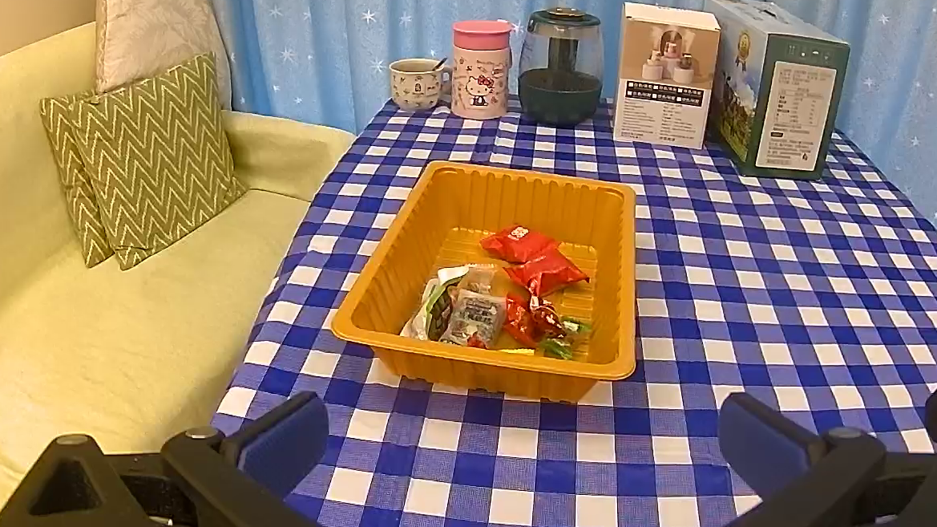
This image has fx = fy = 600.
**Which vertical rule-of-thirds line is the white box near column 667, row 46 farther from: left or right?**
Left.

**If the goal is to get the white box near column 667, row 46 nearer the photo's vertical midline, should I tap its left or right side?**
Right.

